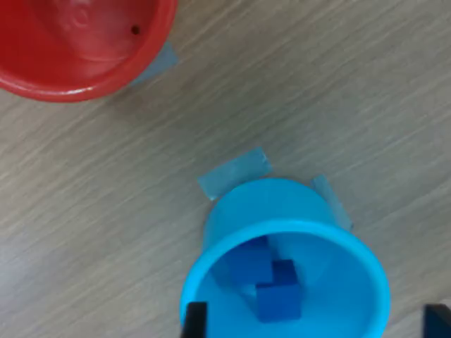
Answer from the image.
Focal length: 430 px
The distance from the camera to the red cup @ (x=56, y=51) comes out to 22cm.
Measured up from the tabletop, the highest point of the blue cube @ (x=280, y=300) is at 3cm.
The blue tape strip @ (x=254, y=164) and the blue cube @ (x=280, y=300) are 8cm apart.
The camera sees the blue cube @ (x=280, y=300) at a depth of 26cm.
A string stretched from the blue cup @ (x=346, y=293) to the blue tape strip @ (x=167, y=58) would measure 16cm.
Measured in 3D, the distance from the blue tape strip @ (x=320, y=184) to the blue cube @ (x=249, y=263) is 6cm.
